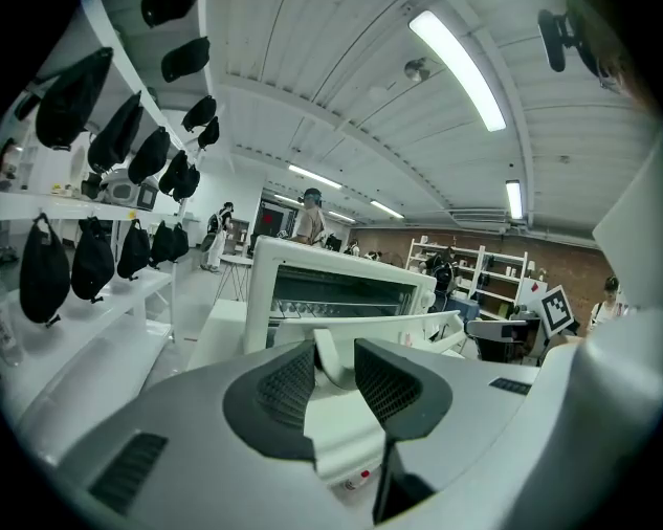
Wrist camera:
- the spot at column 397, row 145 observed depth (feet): 7
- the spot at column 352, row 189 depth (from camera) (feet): 14
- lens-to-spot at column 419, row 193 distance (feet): 11
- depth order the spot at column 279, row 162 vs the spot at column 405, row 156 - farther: spot at column 279, row 162
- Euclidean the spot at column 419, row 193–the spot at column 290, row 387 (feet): 14
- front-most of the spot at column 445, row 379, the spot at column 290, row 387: spot at column 445, row 379
